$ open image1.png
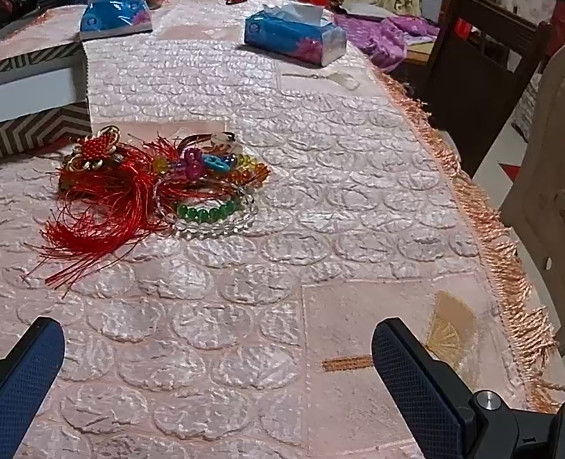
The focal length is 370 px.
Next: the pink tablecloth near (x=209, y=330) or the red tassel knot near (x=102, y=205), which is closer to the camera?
pink tablecloth
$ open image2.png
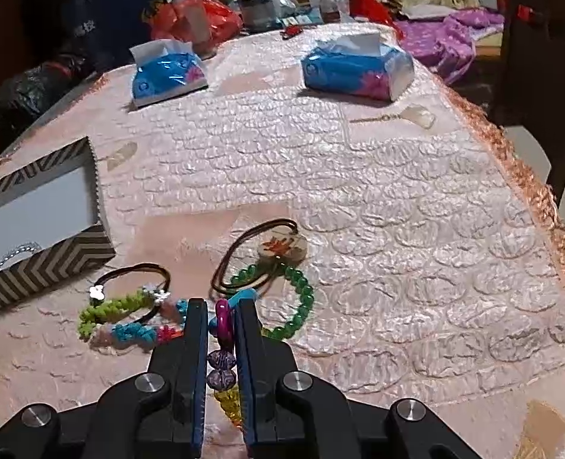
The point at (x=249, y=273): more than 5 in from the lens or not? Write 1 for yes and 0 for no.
1
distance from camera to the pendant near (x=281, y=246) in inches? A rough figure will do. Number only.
10
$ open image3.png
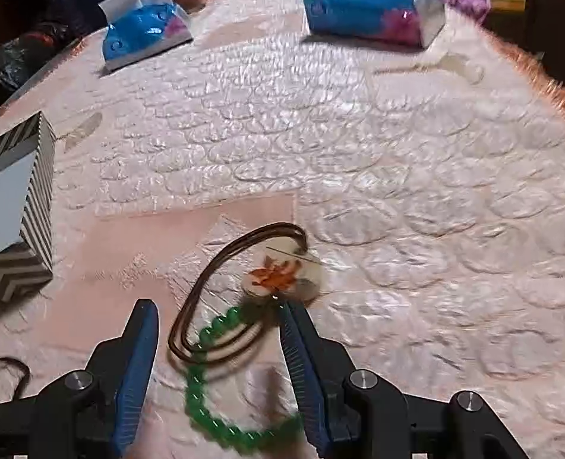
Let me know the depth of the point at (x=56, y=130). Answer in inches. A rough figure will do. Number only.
14
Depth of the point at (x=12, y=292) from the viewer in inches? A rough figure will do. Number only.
7
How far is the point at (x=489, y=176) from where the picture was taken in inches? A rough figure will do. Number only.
7
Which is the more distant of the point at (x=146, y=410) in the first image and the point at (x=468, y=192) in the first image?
point at (x=468, y=192) in the first image
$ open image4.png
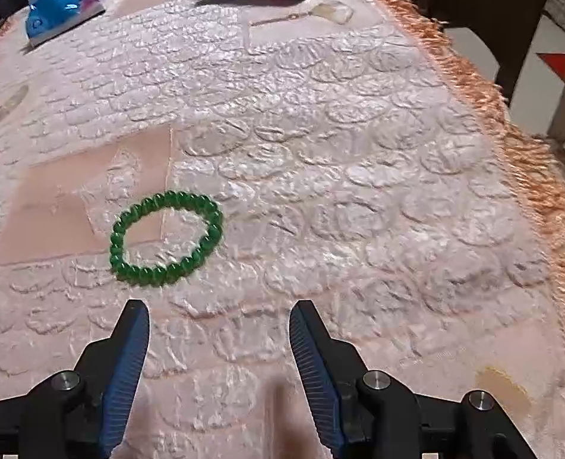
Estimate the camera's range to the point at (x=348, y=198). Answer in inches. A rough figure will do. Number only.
8
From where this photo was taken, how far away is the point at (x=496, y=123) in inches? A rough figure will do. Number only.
8
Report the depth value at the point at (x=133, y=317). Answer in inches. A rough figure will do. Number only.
4
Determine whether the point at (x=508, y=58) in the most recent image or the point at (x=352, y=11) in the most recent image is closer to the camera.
point at (x=352, y=11) in the most recent image
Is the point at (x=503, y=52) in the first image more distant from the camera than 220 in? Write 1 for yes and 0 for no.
0
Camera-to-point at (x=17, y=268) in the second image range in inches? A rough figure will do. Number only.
10
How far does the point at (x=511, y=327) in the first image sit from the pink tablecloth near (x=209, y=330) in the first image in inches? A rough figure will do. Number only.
8
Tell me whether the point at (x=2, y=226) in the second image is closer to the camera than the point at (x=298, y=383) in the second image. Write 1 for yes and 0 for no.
0
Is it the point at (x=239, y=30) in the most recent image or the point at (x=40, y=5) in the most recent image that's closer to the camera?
point at (x=239, y=30) in the most recent image
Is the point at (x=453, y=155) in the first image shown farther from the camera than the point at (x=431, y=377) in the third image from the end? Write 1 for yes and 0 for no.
1
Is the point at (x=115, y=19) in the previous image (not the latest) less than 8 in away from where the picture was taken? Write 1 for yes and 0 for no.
0
